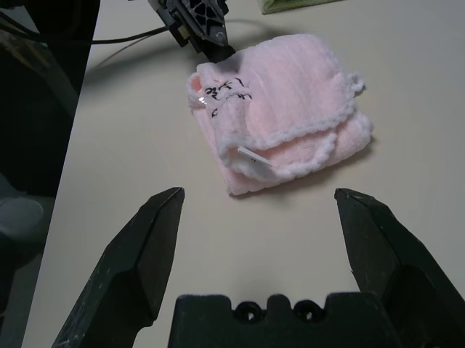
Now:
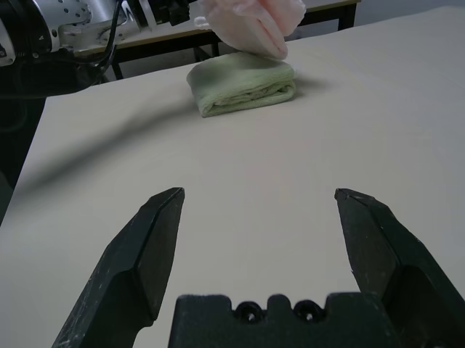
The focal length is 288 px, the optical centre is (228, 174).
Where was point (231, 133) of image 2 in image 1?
[294, 31]
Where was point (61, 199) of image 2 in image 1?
[125, 89]
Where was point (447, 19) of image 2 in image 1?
out of view
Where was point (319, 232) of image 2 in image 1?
[380, 131]
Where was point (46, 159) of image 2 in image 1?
[109, 53]
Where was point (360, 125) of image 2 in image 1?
[451, 23]
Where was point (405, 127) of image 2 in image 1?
out of view
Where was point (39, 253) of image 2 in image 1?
[110, 133]
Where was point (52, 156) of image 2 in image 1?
[114, 51]
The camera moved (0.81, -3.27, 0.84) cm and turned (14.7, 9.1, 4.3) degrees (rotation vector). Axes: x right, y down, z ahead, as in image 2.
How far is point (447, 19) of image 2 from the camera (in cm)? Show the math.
In image 1: out of view, so can't triangulate
Depth ≈ 87.6 cm
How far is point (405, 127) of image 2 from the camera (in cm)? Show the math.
In image 1: out of view, so can't triangulate
Depth ≈ 39.6 cm
